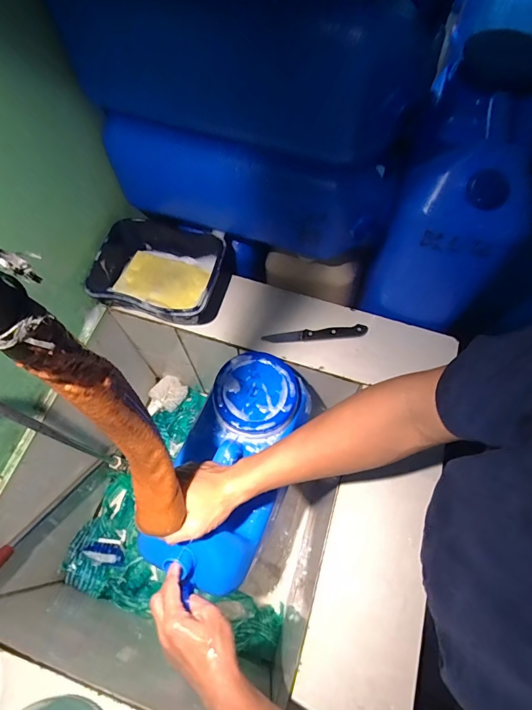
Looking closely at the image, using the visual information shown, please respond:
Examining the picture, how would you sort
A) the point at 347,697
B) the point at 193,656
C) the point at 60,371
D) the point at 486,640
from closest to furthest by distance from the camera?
the point at 60,371 → the point at 486,640 → the point at 193,656 → the point at 347,697

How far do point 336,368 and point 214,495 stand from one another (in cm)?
30.8

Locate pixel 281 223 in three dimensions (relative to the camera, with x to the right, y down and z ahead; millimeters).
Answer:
(24, -198, 579)

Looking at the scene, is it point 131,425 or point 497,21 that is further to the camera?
point 497,21

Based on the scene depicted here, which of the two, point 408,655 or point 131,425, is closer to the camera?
point 131,425

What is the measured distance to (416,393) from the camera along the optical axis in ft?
1.236

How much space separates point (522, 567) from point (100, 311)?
0.669 metres

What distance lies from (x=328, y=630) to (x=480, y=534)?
27.7 centimetres

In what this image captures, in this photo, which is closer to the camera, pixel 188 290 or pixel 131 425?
pixel 131 425

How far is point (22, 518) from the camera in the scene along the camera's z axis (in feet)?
2.191

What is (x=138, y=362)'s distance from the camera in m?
0.930

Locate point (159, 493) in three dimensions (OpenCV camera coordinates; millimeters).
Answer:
(-111, 144, 399)

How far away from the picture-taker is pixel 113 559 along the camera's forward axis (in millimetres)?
821

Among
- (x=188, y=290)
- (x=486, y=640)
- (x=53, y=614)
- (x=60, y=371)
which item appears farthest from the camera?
(x=53, y=614)

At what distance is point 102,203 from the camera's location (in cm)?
63.6

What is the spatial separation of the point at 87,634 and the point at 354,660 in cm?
56.0

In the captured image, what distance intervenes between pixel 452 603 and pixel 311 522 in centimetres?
52.0

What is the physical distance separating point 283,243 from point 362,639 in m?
0.565

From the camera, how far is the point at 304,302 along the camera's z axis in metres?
0.713

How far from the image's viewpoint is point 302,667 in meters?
0.474

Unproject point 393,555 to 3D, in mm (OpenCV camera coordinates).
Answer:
(175, 274, 523)

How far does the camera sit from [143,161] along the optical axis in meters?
0.570

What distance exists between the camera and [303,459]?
42.4 centimetres
